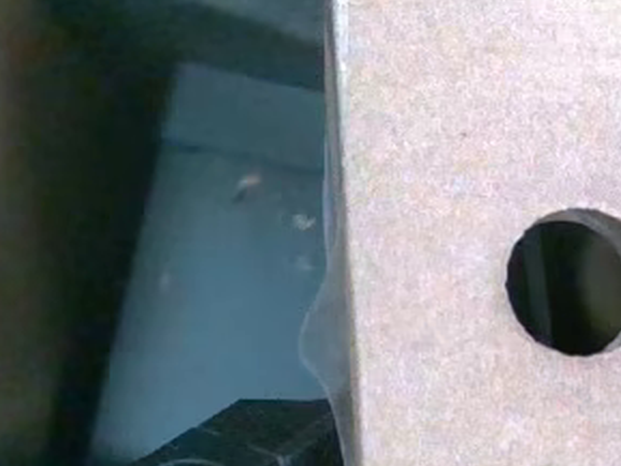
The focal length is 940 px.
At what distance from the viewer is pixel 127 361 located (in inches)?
20.18

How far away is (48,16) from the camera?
47.9cm

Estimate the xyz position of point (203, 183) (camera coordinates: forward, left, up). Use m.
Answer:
(0.520, 0.054, 0.025)

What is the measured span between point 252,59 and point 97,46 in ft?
0.27

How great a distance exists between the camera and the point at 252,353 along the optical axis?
0.51 meters

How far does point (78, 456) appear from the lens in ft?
1.68

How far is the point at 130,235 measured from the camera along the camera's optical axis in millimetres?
528

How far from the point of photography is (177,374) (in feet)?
1.67

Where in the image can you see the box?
(529, 106)

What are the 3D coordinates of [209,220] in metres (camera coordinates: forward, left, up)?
(0.518, 0.051, 0.006)

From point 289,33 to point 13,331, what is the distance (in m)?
0.20

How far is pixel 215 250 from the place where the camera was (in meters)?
0.52

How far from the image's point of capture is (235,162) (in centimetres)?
51.8
